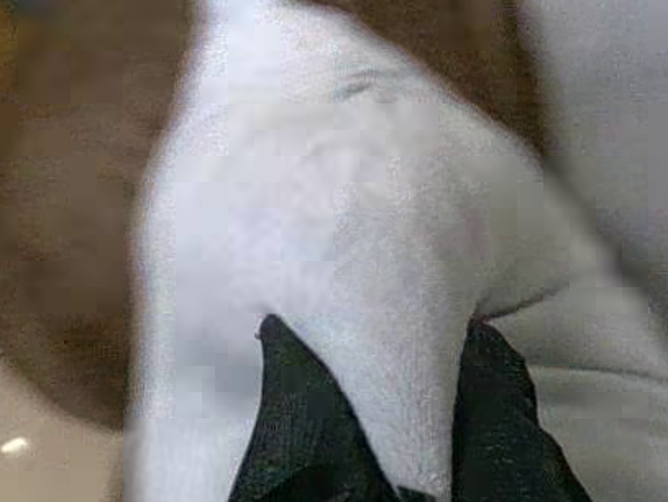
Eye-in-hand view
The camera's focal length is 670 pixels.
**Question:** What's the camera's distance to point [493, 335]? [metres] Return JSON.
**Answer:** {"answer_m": 0.073}

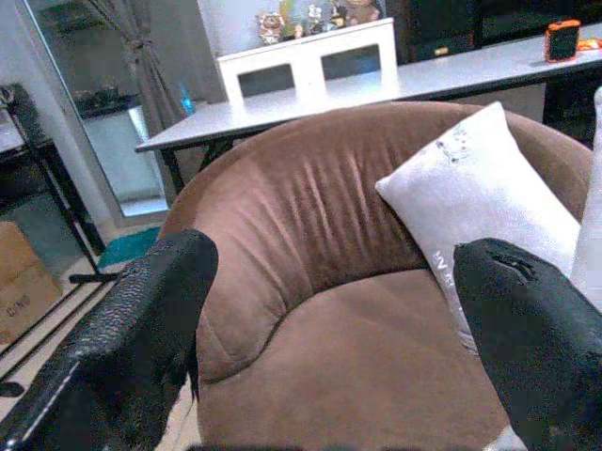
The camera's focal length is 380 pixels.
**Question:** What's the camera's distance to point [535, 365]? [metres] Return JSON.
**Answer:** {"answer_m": 0.071}

